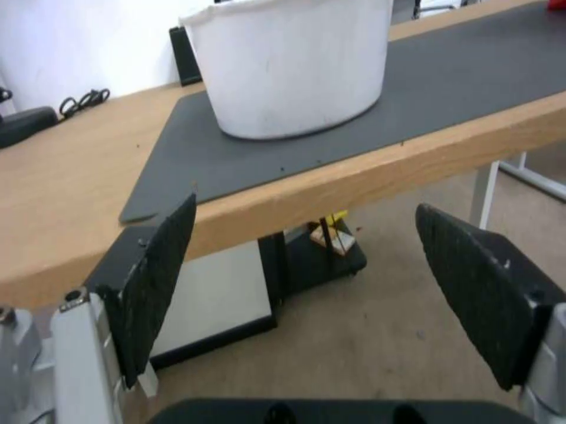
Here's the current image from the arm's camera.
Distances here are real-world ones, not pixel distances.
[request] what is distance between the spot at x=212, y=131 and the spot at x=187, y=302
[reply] I get 82.1cm.
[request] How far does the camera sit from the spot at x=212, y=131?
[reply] That's 33.6cm.
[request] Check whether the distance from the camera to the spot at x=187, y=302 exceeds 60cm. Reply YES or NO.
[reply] YES
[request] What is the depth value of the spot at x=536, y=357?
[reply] Maybe 7.3cm.
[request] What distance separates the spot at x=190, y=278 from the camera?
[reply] The spot at x=190, y=278 sits about 101.5cm away.
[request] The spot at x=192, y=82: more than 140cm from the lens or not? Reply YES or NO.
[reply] NO
